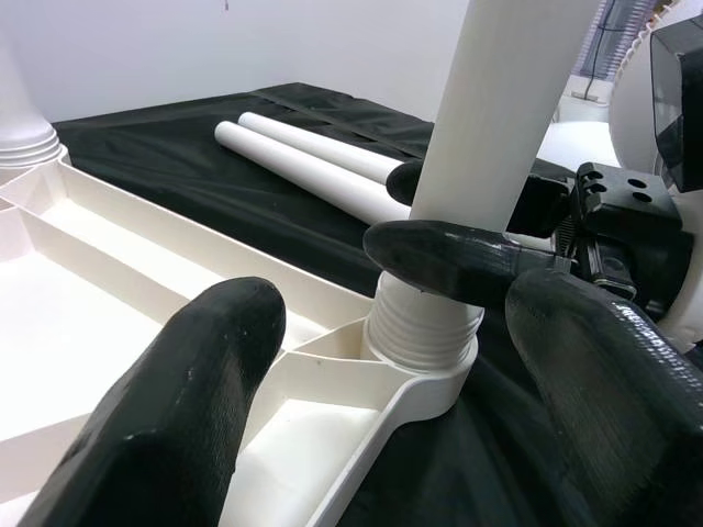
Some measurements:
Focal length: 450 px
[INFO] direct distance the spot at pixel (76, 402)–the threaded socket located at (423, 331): 15.9 centimeters
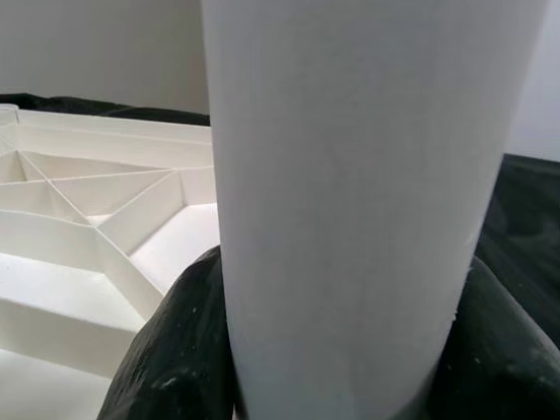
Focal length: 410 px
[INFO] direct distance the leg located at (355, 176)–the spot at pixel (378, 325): 2.0 centimeters
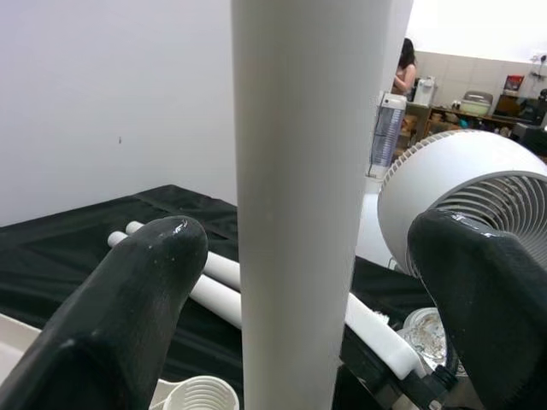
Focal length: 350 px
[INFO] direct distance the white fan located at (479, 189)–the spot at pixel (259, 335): 48.4 centimeters
